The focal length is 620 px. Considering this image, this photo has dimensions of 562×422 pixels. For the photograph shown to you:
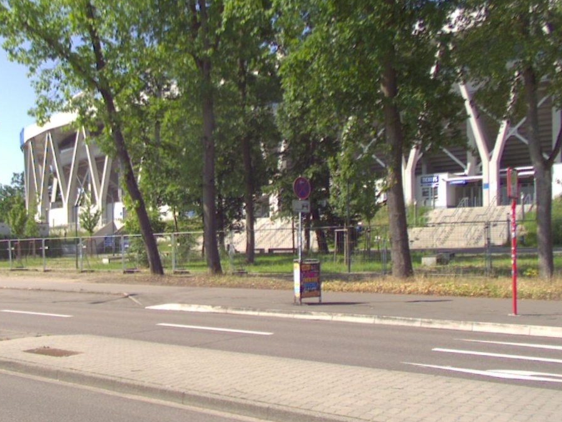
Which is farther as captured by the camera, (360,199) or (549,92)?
(360,199)

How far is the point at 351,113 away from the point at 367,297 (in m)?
6.85

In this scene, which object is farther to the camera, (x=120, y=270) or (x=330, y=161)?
(x=330, y=161)

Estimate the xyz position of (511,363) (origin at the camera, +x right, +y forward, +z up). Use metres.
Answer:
(3.13, 9.41, -2.08)

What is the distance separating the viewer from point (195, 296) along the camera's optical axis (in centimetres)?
2035

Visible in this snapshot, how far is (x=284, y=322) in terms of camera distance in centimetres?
1456

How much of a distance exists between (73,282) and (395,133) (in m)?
15.9

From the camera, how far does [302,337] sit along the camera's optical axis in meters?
11.9

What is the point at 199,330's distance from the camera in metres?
12.7

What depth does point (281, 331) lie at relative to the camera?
1268 cm

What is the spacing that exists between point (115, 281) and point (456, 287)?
14.6 meters

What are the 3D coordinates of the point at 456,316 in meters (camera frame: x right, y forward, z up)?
(3.67, 14.33, -2.23)

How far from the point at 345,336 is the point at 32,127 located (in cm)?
1938

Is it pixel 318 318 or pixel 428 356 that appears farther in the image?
pixel 318 318

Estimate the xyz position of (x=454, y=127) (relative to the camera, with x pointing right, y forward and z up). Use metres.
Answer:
(5.51, 22.24, 2.61)

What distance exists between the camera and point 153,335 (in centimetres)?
1178

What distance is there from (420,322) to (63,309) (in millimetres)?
10128

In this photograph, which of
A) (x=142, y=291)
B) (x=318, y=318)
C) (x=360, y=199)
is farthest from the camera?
(x=360, y=199)

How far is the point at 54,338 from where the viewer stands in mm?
10441

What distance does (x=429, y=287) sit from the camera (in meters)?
19.9

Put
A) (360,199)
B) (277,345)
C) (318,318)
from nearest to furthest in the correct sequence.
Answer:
(277,345)
(318,318)
(360,199)

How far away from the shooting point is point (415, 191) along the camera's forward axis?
229ft

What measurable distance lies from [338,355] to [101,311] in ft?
32.0
